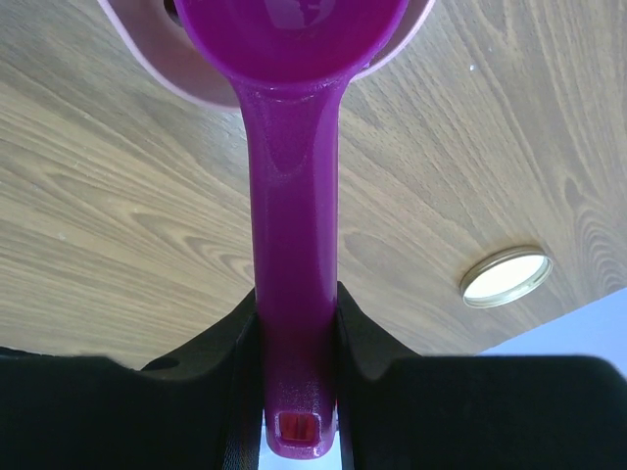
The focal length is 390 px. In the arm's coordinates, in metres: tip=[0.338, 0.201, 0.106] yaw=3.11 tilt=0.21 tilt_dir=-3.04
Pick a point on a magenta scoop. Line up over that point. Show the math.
Magenta scoop: pixel (288, 54)
Going straight down, the gripper lands at: (300, 287)
Offset right in the image ~ 0.000 m
Offset up in the image ~ 0.089 m
Image right, in the arm's axes = (cos(yaw), sin(yaw)) = (cos(3.11), sin(3.11)) = (-1.000, 0.032)
Image up, in the arm's axes = (-sin(yaw), cos(yaw)) = (-0.032, -1.000)
Move = offset right * image right + offset up * image up = 0.000 * (-1.000, 0.032) + 0.089 * (-0.032, -1.000) = (-0.003, -0.089) m
Target = tip + move = (0.338, 0.201) + (-0.003, -0.089) = (0.335, 0.112) m
Length of the move = sqrt((-0.003)**2 + (-0.089)**2) = 0.089 m
Already lined up (within 0.02 m)? 0.089 >= 0.02, so no
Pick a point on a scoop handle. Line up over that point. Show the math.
Scoop handle: pixel (290, 122)
Going straight down, the gripper lands at: (300, 287)
Offset right in the image ~ -0.001 m
Offset up in the image ~ 0.077 m
Image right, in the arm's axes = (cos(yaw), sin(yaw)) = (cos(3.11), sin(3.11)) = (-1.000, 0.032)
Image up, in the arm's axes = (-sin(yaw), cos(yaw)) = (-0.032, -1.000)
Move = offset right * image right + offset up * image up = -0.001 * (-1.000, 0.032) + 0.077 * (-0.032, -1.000) = (-0.001, -0.077) m
Target = tip + move = (0.338, 0.201) + (-0.001, -0.077) = (0.337, 0.124) m
Length of the move = sqrt((-0.001)**2 + (-0.077)**2) = 0.077 m
Already lined up (within 0.02 m)? 0.077 >= 0.02, so no
